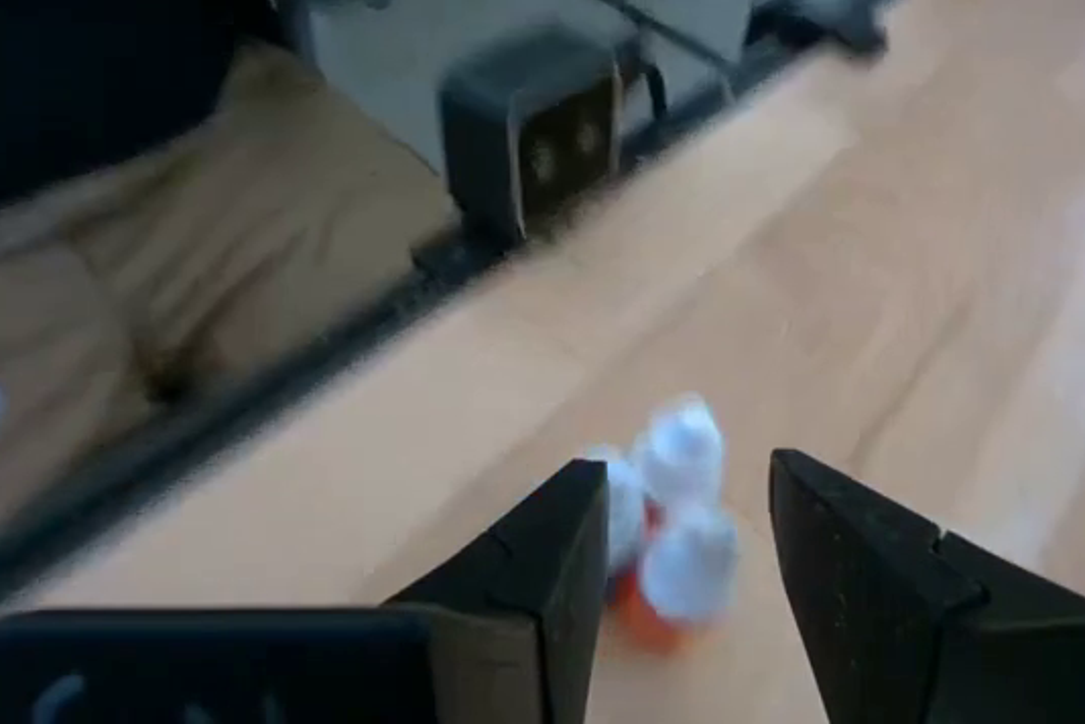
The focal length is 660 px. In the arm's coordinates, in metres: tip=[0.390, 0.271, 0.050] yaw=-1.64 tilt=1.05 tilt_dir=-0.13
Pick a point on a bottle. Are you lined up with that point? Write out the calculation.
Bottle: pixel (679, 442)
Going straight down, the gripper lands at: (676, 511)
Offset right in the picture ≈ 0.000 m
Offset up in the picture ≈ 0.010 m
Picture right, in the arm's axes = (cos(yaw), sin(yaw)) = (cos(-1.64), sin(-1.64)) = (-0.069, -0.998)
Picture up, in the arm's axes = (-sin(yaw), cos(yaw)) = (0.998, -0.069)
Move = offset right × picture right + offset up × picture up = 0.000 × (-0.069, -0.998) + 0.010 × (0.998, -0.069) = (0.010, -0.001) m
New position = tip + move = (0.390, 0.271) + (0.010, -0.001) = (0.400, 0.270) m
Length of the move = √(0.010² + (-0.001)²) = 0.010 m
Lined up (within 0.02 m)? 0.010 < 0.02, so yes
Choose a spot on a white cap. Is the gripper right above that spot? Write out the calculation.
White cap: pixel (689, 560)
Going straight down, the gripper lands at: (676, 511)
Offset right in the picture ≈ 0.003 m
Offset up in the picture ≈ -0.010 m
Picture right, in the arm's axes = (cos(yaw), sin(yaw)) = (cos(-1.64), sin(-1.64)) = (-0.069, -0.998)
Picture up, in the arm's axes = (-sin(yaw), cos(yaw)) = (0.998, -0.069)
Move = offset right × picture right + offset up × picture up = 0.003 × (-0.069, -0.998) + (-0.010) × (0.998, -0.069) = (-0.010, -0.002) m
New position = tip + move = (0.390, 0.271) + (-0.010, -0.002) = (0.380, 0.269) m
Length of the move = √((-0.010)² + (-0.002)²) = 0.010 m
Lined up (within 0.02 m)? 0.010 < 0.02, so yes
